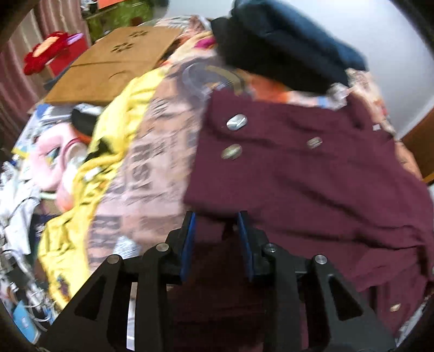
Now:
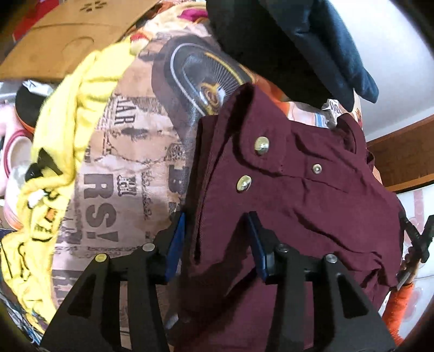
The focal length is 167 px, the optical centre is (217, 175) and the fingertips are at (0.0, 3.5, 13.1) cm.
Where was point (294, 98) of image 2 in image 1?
[297, 88]
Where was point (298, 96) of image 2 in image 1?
[301, 86]
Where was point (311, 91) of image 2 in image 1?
[307, 78]
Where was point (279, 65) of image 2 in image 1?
[270, 63]
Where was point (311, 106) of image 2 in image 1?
[315, 93]
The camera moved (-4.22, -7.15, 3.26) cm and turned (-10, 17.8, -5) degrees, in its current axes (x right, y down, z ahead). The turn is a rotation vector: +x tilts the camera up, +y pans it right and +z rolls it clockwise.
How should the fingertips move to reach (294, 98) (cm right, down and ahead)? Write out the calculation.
Same point in image 1: (297, 88)
Lens distortion: too large to triangulate
Estimated depth: about 22.4 cm
Right of the camera: about 12.3 cm
Down from the camera: about -12.2 cm
Offset = (right, down, depth) - fingertips = (12.3, -12.2, 22.4) - (0.0, 3.5, 13.1) = (12.3, -15.7, 9.3) cm
Is that point where the fingertips would close? no
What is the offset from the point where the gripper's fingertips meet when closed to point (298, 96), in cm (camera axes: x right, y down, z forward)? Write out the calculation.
Same point in image 1: (301, 86)
Lens distortion: too large to triangulate
Estimated depth: about 22.0 cm
Right of the camera: about 12.8 cm
Down from the camera: about -12.4 cm
Offset = (right, down, depth) - fingertips = (12.8, -12.4, 22.0) - (0.0, 3.5, 13.1) = (12.8, -15.9, 8.9) cm
Is that point where the fingertips would close? no
